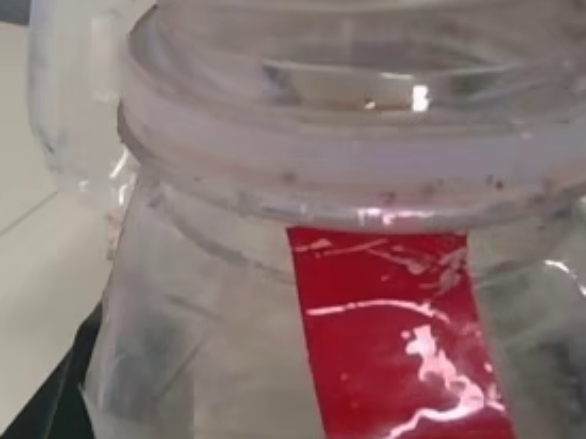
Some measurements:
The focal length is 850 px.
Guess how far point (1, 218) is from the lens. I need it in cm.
42.8 centimetres
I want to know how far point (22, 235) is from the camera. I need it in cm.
41.6 centimetres
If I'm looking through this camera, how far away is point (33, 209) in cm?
43.9 centimetres
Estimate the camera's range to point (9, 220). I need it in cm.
42.7 centimetres
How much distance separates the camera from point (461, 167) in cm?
6.0 centimetres
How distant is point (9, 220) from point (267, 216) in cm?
39.2 centimetres
